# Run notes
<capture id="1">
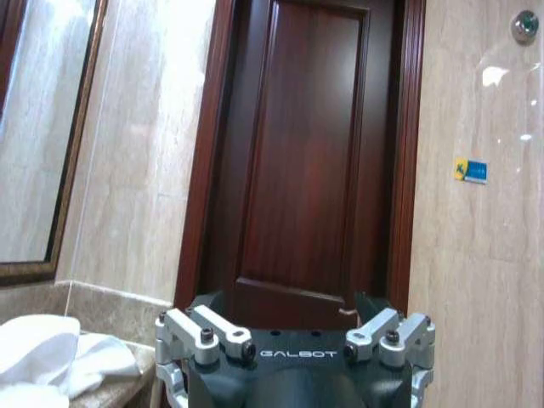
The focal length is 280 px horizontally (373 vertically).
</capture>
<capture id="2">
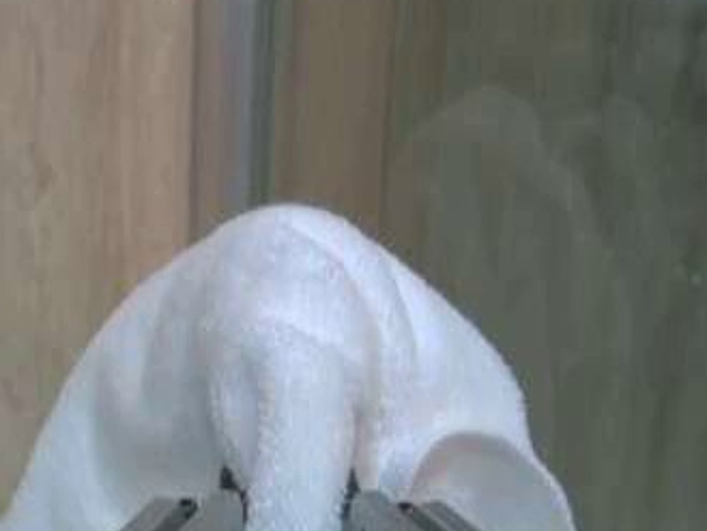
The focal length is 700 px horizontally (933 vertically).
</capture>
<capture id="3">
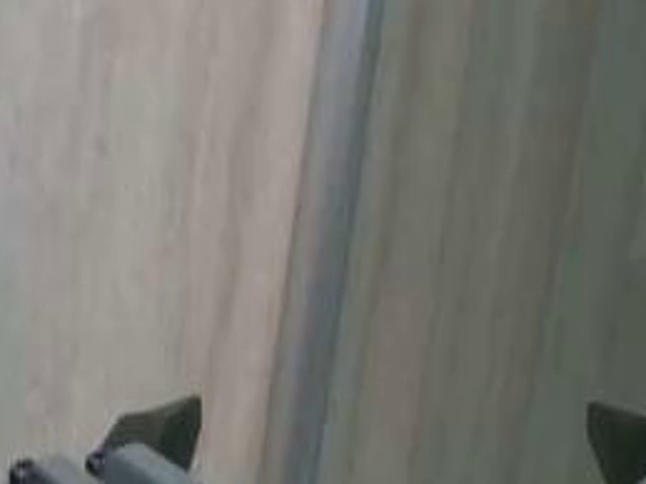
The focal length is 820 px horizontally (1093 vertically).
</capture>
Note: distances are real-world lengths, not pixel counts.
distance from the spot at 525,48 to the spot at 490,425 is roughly 234 mm
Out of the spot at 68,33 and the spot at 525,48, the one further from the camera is the spot at 525,48.
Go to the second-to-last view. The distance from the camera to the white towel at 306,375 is 168 mm.
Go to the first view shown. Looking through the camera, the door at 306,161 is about 1138 mm away.
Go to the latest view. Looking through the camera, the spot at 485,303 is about 672 mm away.
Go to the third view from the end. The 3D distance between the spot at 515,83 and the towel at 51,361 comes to 1624 mm.
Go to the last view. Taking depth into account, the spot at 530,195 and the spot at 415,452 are 195 mm apart.
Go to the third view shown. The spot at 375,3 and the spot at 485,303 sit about 212 mm from each other.
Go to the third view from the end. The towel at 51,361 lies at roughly 585 mm from the camera.
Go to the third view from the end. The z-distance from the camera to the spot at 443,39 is 1097 mm.
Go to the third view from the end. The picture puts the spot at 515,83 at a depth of 1084 mm.
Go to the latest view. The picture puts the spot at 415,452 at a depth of 709 mm.
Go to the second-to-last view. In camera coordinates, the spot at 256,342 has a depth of 171 mm.
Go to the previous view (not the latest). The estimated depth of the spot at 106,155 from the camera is 357 mm.
